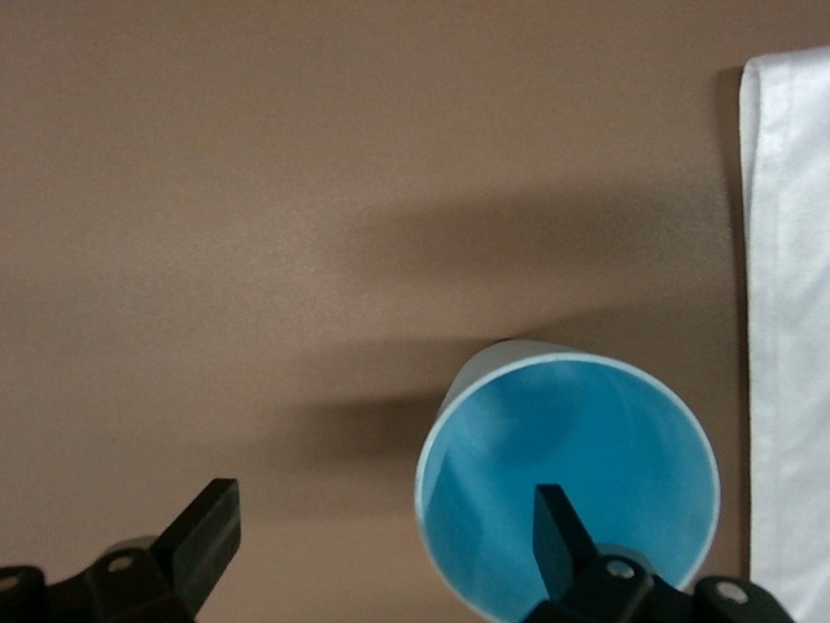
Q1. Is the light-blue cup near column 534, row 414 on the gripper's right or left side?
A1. Going by the photo, right.

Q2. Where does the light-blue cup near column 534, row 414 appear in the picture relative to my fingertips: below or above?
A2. In the picture, the light-blue cup near column 534, row 414 is above the fingertips.

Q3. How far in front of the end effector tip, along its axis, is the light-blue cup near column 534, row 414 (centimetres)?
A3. About 4.4 cm.

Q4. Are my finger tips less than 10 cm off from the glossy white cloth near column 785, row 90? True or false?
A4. False

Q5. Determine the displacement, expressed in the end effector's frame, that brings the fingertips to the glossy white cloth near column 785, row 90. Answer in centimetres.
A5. Go 14.7 cm right, 14.4 cm up and 3.5 cm forward.

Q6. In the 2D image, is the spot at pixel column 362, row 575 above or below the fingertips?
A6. In the 2D image, the spot at pixel column 362, row 575 is below the fingertips.

